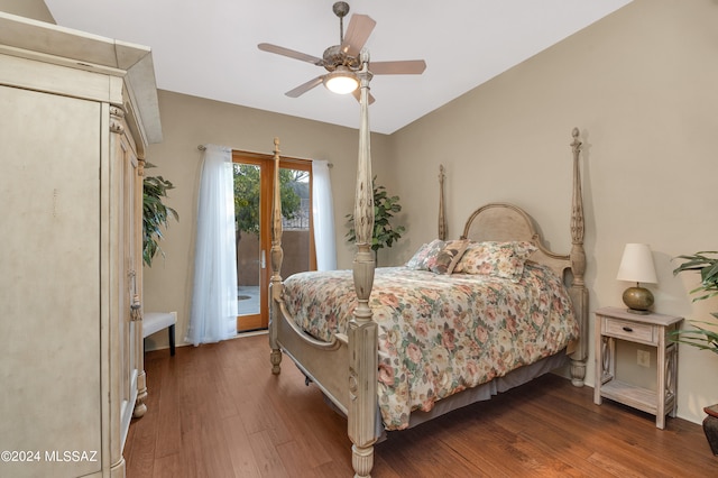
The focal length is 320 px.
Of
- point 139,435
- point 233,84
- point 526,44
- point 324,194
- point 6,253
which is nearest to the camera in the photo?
point 6,253

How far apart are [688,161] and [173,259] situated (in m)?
4.56

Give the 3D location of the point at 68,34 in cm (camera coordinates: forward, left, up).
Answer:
(110, 99, 70)

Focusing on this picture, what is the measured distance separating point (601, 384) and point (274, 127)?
419 cm

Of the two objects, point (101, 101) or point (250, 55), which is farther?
point (250, 55)

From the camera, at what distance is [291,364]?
3096 mm

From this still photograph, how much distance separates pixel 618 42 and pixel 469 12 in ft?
3.81

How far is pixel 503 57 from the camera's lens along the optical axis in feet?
9.83

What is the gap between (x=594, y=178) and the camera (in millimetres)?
2576

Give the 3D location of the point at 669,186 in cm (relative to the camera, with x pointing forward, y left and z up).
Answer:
(219, -210, 35)

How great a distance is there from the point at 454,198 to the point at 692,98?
6.85 feet

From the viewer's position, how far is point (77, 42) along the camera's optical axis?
3.70 feet

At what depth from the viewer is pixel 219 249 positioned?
12.2 ft

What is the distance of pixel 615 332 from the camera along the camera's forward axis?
218cm

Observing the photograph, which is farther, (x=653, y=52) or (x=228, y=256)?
(x=228, y=256)

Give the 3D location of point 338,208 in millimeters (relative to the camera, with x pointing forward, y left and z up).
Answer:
(4637, 298, 443)

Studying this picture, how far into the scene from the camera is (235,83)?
3.39 metres

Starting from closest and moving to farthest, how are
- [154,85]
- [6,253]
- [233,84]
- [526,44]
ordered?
1. [6,253]
2. [154,85]
3. [526,44]
4. [233,84]

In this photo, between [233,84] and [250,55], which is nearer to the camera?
[250,55]

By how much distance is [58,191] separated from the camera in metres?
1.17

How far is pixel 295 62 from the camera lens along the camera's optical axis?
2.99m

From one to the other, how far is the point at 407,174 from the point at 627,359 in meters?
3.23

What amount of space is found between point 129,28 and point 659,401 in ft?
14.8
